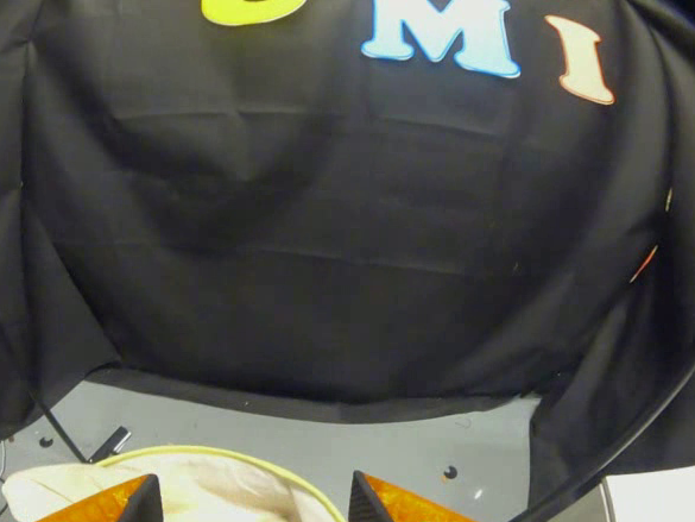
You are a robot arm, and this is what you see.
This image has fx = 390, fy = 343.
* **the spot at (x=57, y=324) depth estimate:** 33.9 inches.
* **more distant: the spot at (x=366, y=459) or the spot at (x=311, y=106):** The spot at (x=366, y=459).
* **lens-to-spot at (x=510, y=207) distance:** 30.8 inches.
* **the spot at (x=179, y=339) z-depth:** 36.6 inches.
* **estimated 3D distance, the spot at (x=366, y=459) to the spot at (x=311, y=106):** 36.8 inches.
